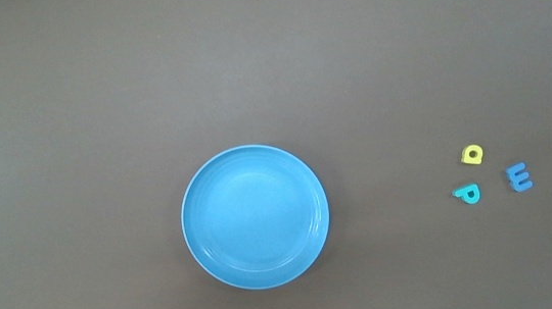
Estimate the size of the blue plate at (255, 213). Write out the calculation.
Real size ≈ 19.8 cm
Opposite edges: (203, 165), (307, 268)
Size in the image = sqrt((307 - 203)^2 + (268 - 165)^2) = 146 px
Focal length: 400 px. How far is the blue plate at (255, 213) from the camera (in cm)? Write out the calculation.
Distance from the camera = focal length * real size / size in the image = 400 * 19.8 / 146 = 54.2 cm
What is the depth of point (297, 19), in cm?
51.6
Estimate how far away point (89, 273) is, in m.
0.575
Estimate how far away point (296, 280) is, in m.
0.566
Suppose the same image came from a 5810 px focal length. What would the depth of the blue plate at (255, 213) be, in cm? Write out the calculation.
Distance from the camera = focal length * real size / size in the image = 5810 * 19.8 / 146 = 787.9 cm
